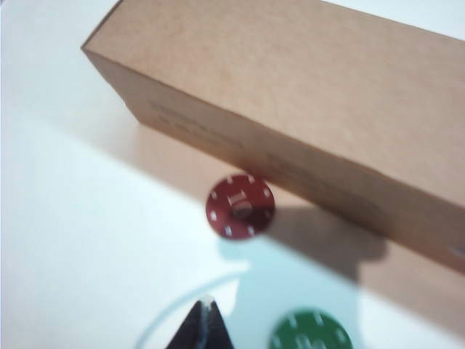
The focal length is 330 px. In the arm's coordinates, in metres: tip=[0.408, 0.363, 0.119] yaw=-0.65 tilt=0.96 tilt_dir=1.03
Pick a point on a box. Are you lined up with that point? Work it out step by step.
Box: pixel (305, 109)
Spot straight below the gripper: (244, 307)
Offset right in the picture: about 0.032 m
Offset up in the picture: about 0.068 m
Picture right, in the arm's axes = (cos(yaw), sin(yaw)) = (cos(-0.65), sin(-0.65)) = (0.796, -0.605)
Picture up, in the arm's axes = (-sin(yaw), cos(yaw)) = (0.605, 0.796)
Move = offset right * picture right + offset up * picture up = 0.032 * (0.796, -0.605) + 0.068 * (0.605, 0.796) = (0.067, 0.035) m
Goal = tip + move = (0.408, 0.363) + (0.067, 0.035) = (0.475, 0.398) m
Length of the move = sqrt(0.067^2 + 0.035^2) = 0.076 m
Lined up (within 0.02 m)? 0.076 >= 0.02, so no
